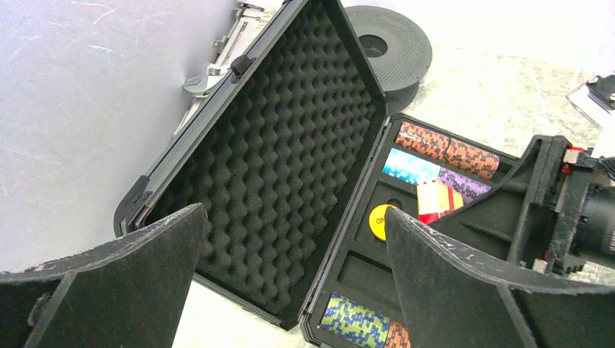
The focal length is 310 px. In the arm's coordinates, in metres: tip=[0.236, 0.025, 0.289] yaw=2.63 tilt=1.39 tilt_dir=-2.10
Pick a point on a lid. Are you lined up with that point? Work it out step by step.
Lid: at (265, 159)
Spot straight below the gripper: (289, 289)
Error right in the picture ≈ -0.029 m
Error up in the picture ≈ 0.112 m
Picture right, in the arm's axes = (cos(yaw), sin(yaw)) = (cos(2.63), sin(2.63)) = (-0.872, 0.490)
Picture up, in the arm's axes = (-sin(yaw), cos(yaw)) = (-0.490, -0.872)
Move = error right × picture right + error up × picture up = -0.029 × (-0.872, 0.490) + 0.112 × (-0.490, -0.872) = (-0.030, -0.112) m
New position = tip + move = (0.236, 0.025) + (-0.030, -0.112) = (0.206, -0.087) m
Distance to move = √((-0.030)² + (-0.112)²) = 0.116 m
Lined up (within 0.02 m)? 0.116 ≥ 0.02, so no
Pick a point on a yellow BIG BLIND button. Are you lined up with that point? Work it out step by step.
Yellow BIG BLIND button: at (376, 215)
Spot straight below the gripper: (289, 289)
Error right in the picture ≈ 0.110 m
Error up in the picture ≈ 0.094 m
Picture right, in the arm's axes = (cos(yaw), sin(yaw)) = (cos(2.63), sin(2.63)) = (-0.872, 0.490)
Picture up, in the arm's axes = (-sin(yaw), cos(yaw)) = (-0.490, -0.872)
Move = error right × picture right + error up × picture up = 0.110 × (-0.872, 0.490) + 0.094 × (-0.490, -0.872) = (-0.142, -0.028) m
New position = tip + move = (0.236, 0.025) + (-0.142, -0.028) = (0.094, -0.003) m
Distance to move = √((-0.142)² + (-0.028)²) = 0.145 m
Lined up (within 0.02 m)? 0.145 ≥ 0.02, so no
